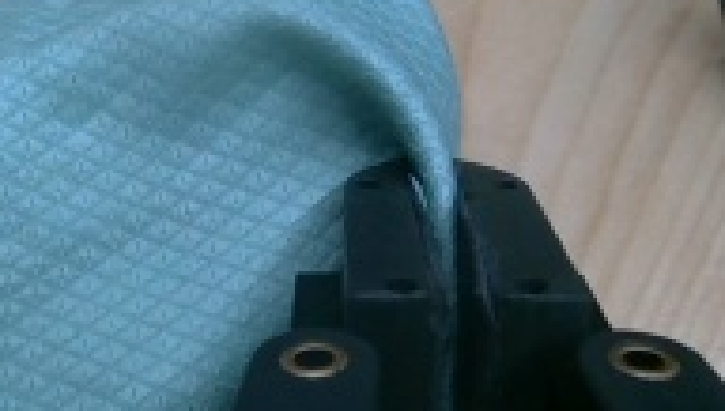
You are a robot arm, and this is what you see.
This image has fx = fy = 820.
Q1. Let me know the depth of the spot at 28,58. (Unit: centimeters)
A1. 11.2

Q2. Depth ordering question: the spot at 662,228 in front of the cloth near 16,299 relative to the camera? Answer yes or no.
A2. No

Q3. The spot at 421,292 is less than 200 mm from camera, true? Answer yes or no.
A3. Yes

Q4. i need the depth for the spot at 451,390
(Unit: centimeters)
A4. 9.3

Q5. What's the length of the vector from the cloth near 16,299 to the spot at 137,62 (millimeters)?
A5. 36

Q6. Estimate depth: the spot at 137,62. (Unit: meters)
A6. 0.113

